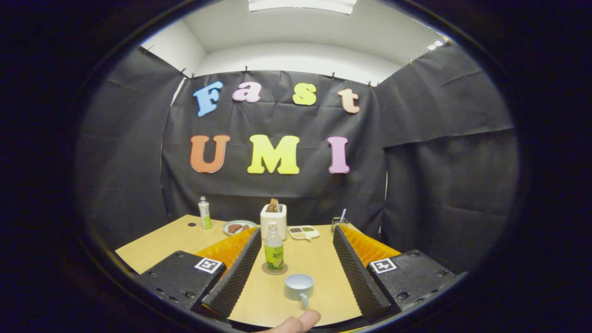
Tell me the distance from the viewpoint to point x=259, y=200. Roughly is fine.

935 millimetres

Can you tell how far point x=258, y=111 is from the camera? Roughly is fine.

992 millimetres

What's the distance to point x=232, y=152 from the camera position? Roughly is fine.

939 millimetres

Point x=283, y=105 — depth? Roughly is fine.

1030 millimetres

